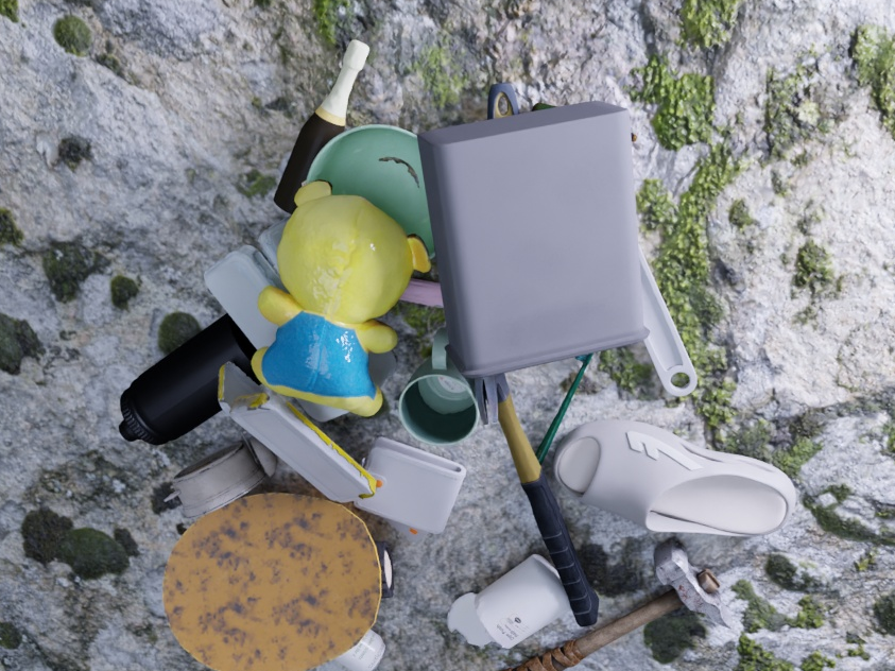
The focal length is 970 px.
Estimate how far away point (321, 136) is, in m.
0.97
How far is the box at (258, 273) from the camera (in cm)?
104.9
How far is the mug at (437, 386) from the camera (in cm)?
103.9
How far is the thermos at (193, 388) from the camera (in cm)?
110.2
